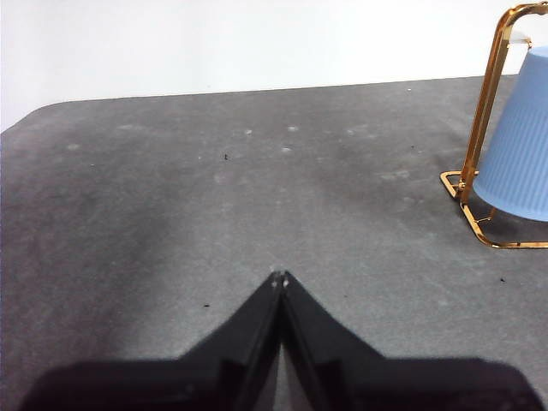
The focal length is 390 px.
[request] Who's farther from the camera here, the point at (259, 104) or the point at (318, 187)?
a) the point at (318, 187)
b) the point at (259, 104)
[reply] b) the point at (259, 104)
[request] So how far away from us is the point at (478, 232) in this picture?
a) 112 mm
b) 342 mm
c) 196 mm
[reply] b) 342 mm
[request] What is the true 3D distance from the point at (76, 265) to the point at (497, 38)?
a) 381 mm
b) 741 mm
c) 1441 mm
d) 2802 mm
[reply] a) 381 mm
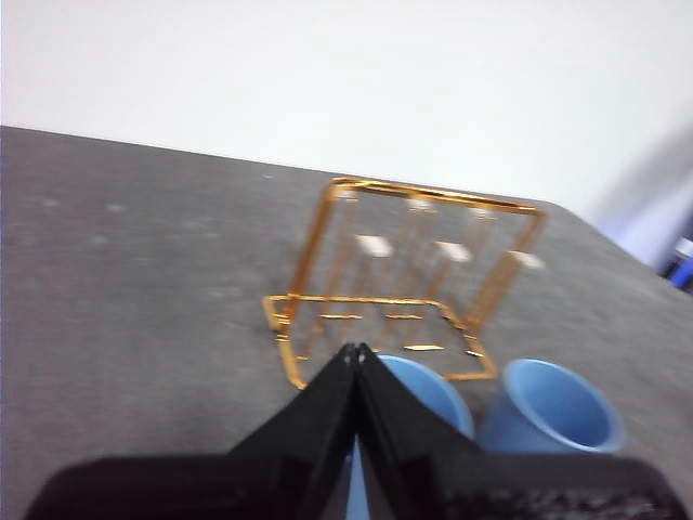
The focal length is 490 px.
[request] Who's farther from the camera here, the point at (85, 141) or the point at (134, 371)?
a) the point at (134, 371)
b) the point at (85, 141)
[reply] b) the point at (85, 141)
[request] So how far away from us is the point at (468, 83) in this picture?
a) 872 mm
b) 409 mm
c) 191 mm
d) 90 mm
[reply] a) 872 mm
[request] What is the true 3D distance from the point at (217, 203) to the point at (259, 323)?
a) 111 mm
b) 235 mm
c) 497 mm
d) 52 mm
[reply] b) 235 mm
